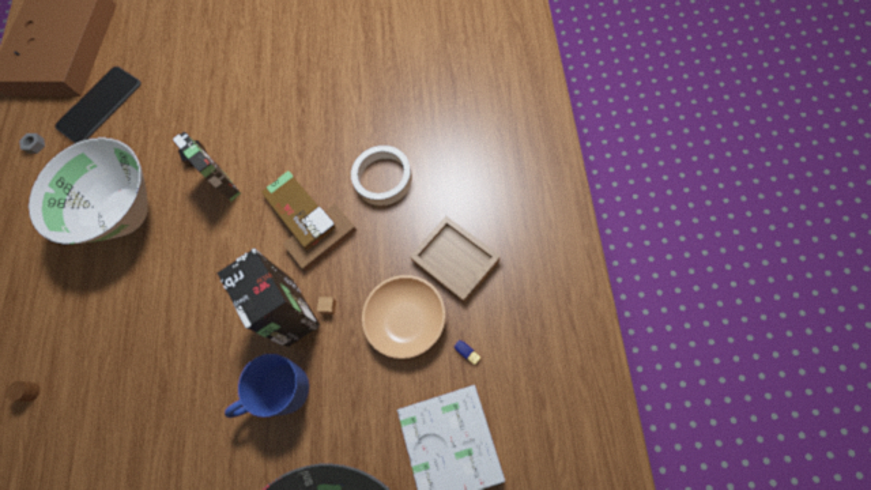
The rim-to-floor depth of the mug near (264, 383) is 5.8 cm.
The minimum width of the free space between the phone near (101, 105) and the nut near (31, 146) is 2.8 cm.
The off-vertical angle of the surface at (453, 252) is 90°.
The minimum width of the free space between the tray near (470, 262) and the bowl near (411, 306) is 1.6 cm.
